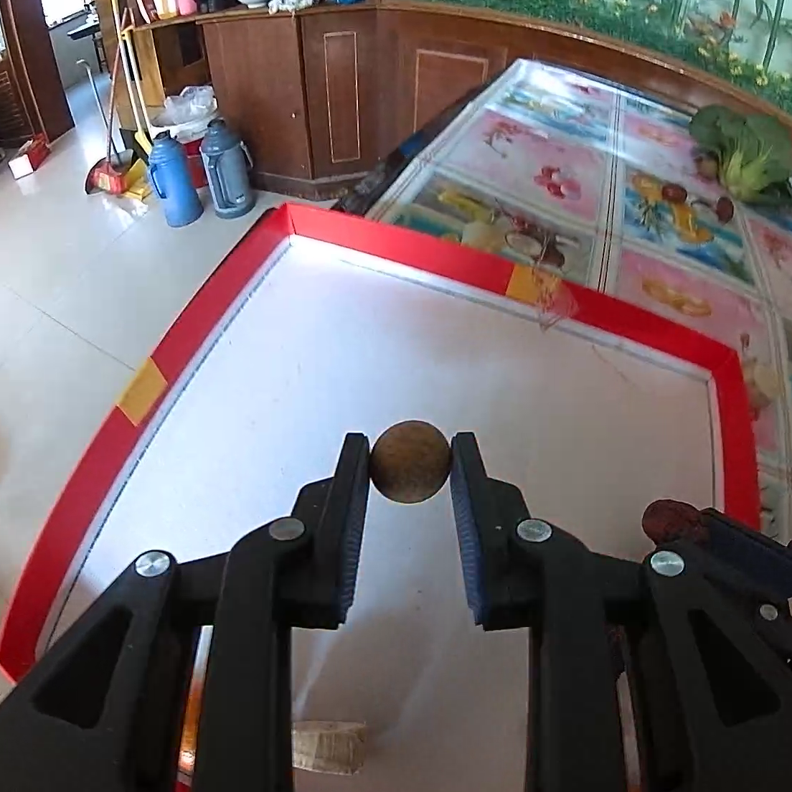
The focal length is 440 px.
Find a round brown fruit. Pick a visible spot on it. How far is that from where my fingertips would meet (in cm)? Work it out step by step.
Where the fingertips would meet: pixel (406, 452), depth ~ 13.1 cm
Round brown fruit: pixel (411, 460), depth ~ 11.2 cm
Forward = object depth - fingertip depth = 11.2 - 13.1 = -1.9 cm
Right of the fingertips ~ 0.1 cm
Down from the fingertips ~ -0.3 cm
Straight-line distance = sqrt(forward**2 + right**2 + down**2) = sqrt((-1.9)**2 + 0.1**2 + (-0.3)**2) = 1.9 cm
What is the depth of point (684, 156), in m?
0.40
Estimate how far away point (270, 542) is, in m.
0.07
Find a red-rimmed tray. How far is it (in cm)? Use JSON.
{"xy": [411, 243], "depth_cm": 22.0}
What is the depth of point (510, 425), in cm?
18.2
